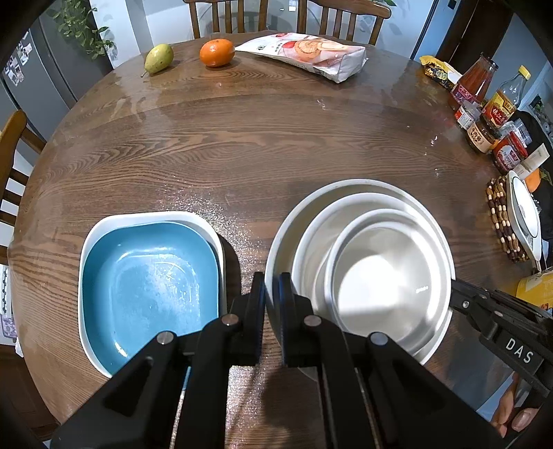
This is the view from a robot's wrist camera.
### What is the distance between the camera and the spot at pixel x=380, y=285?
From the viewpoint of this photo, the spot at pixel x=380, y=285 is 0.129 m away.

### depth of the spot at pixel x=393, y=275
In camera coordinates, the spot at pixel x=393, y=275 has a depth of 0.132 m.

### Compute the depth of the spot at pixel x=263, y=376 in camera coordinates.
As far as I can tell, the spot at pixel x=263, y=376 is 0.137 m from the camera.

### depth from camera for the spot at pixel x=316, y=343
From the lens, the spot at pixel x=316, y=343 is about 0.069 m away.

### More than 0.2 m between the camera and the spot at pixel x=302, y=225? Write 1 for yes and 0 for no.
0

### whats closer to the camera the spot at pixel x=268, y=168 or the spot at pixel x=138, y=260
Of the spot at pixel x=268, y=168 and the spot at pixel x=138, y=260, the lower depth value goes to the spot at pixel x=138, y=260.

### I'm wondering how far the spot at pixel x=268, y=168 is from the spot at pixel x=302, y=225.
The spot at pixel x=302, y=225 and the spot at pixel x=268, y=168 are 0.104 m apart.

